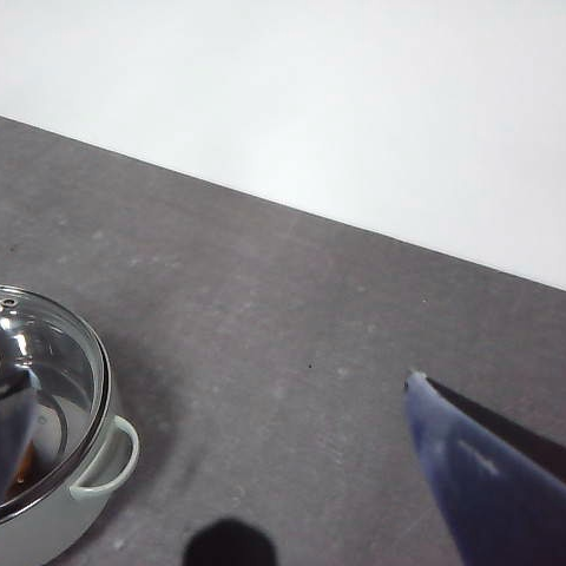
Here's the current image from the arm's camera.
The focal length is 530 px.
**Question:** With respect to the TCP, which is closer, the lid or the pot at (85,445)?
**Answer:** the pot

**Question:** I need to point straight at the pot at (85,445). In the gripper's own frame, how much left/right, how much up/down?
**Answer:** 11.1 cm to the left; 21.2 cm down

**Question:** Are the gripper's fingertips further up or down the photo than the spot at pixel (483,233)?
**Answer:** down

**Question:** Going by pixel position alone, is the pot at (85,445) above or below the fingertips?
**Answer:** below

